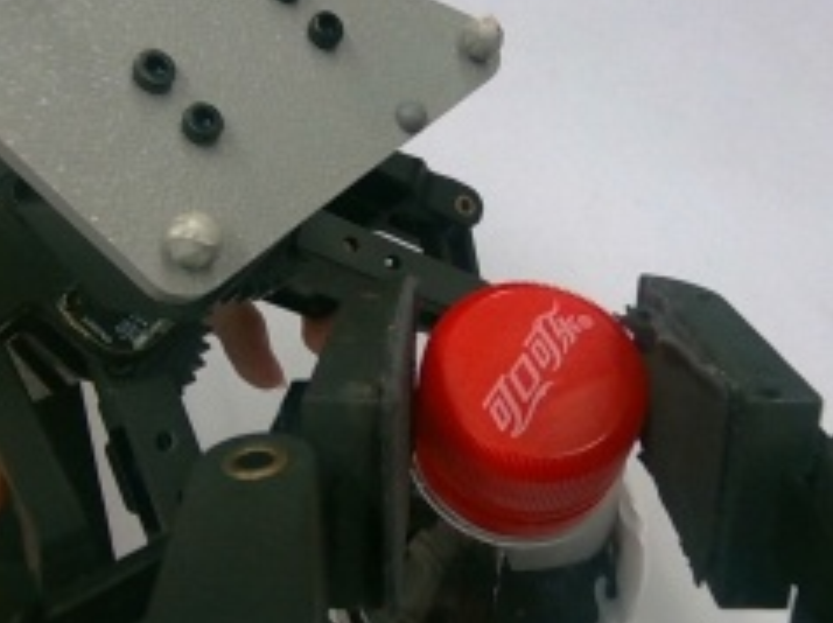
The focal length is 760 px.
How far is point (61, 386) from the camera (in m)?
0.123
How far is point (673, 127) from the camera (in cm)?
41.2
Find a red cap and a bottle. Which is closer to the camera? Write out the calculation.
Red cap: at (526, 404), depth ≈ 8.7 cm
Bottle: at (488, 610), depth ≈ 12.8 cm
Depths: 8.7 < 12.8
Closer: red cap
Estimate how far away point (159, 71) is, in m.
0.086
